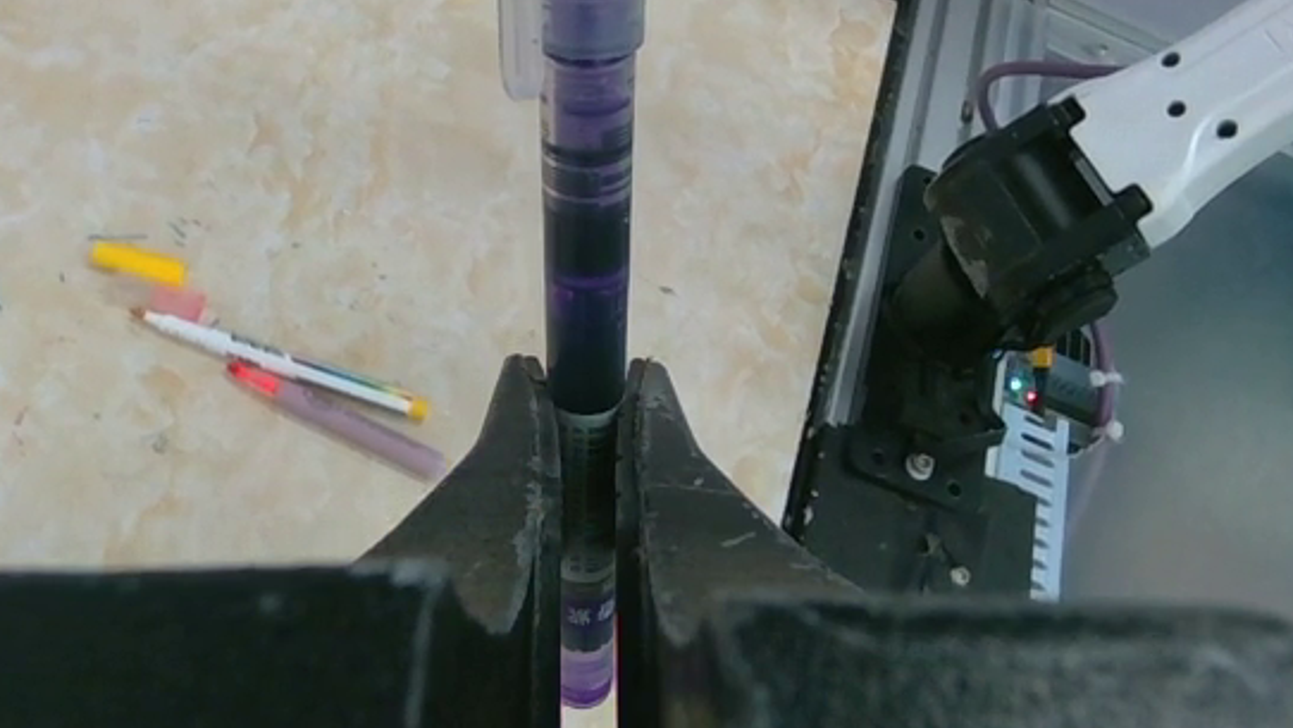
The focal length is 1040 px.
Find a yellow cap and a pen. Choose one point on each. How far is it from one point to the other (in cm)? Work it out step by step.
Yellow cap: pixel (120, 258), depth ≈ 45.2 cm
Pen: pixel (308, 406), depth ≈ 44.1 cm
Difference across the image ≈ 10.7 cm
Depth difference = 45.2 - 44.1 = 1.1 cm
Total distance = √(difference across the image² + depth difference²) = √(10.7² + 1.1²) = 10.8 cm
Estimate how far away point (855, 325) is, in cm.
53.5
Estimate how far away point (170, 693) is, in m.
0.032
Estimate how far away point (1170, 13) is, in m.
0.704
